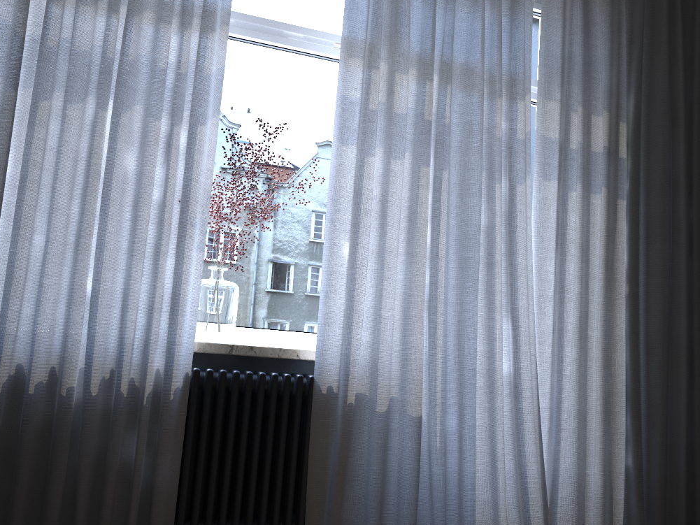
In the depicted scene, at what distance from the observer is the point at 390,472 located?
227 centimetres

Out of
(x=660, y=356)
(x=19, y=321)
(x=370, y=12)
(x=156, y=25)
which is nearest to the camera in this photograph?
(x=19, y=321)

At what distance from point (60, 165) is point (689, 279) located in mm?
2572

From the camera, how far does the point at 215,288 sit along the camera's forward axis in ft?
7.57

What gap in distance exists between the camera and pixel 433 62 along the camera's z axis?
249 centimetres

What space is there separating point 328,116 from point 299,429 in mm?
1372

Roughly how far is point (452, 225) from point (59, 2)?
1.60 m

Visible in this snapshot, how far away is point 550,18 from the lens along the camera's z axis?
275cm

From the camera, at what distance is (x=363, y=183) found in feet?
7.65

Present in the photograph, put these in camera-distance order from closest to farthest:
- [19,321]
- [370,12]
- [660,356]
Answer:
[19,321], [370,12], [660,356]

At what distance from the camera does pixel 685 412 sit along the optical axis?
264 centimetres

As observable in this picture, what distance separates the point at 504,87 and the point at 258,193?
114 centimetres

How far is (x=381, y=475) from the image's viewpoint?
222cm

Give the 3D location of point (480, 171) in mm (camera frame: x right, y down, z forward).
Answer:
(521, -362, 2481)

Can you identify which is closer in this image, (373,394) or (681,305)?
(373,394)

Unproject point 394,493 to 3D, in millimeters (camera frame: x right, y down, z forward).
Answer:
(162, 850, 2262)

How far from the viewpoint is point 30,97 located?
206 cm

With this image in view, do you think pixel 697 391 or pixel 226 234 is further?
pixel 697 391

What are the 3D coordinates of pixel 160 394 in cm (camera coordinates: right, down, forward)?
(-64, 45, 208)

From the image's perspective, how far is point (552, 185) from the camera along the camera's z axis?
2634 millimetres

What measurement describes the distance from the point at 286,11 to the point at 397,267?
1.30 m

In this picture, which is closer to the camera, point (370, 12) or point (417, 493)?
point (417, 493)

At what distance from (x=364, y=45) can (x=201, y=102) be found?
2.29 feet
